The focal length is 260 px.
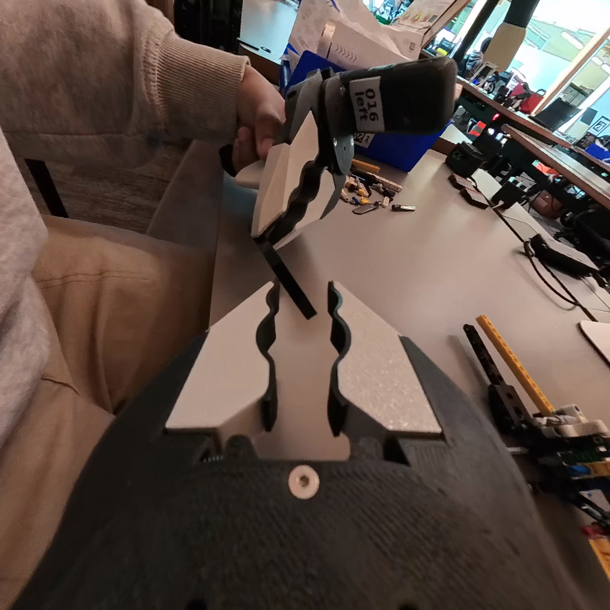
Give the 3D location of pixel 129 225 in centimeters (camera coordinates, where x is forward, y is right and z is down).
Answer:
(107.4, -73.7, -33.3)

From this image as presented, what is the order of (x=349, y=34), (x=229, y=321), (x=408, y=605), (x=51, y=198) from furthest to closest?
1. (x=51, y=198)
2. (x=349, y=34)
3. (x=229, y=321)
4. (x=408, y=605)

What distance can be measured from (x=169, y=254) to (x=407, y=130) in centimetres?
25.0

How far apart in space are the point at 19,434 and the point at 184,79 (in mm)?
275

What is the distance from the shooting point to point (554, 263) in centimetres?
51.7

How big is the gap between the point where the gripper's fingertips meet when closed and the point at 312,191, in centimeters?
9.4

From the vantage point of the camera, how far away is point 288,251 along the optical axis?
0.848ft

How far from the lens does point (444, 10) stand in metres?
0.84

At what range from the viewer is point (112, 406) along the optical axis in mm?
208

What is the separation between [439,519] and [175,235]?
794 mm

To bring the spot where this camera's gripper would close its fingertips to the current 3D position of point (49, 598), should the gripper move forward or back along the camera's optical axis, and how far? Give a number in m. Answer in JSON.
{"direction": "back", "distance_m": 0.113}

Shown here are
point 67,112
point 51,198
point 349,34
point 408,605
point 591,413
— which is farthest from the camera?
point 51,198

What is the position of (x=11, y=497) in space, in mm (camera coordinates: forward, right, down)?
(126, -145, 95)

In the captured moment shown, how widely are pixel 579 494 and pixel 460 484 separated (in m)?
0.25

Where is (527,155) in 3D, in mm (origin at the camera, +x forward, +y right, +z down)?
(1881, 1638, -1096)

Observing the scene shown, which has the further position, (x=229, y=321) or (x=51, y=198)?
(x=51, y=198)

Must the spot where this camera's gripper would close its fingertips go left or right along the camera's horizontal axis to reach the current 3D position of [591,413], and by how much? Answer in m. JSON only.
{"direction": "right", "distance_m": 0.308}

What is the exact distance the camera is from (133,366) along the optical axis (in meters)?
0.21

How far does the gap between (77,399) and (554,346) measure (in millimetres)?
499

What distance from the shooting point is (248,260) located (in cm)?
23.3

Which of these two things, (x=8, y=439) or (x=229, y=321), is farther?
(x=8, y=439)

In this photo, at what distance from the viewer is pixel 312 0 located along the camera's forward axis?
0.39 m

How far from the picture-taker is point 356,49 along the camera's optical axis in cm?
37.4

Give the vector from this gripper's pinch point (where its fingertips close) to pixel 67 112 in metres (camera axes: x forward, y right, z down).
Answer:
(0.051, -0.189, -0.139)

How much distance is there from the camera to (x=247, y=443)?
0.194 feet

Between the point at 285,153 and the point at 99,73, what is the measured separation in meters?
0.17

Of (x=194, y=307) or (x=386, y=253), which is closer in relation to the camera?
(x=194, y=307)
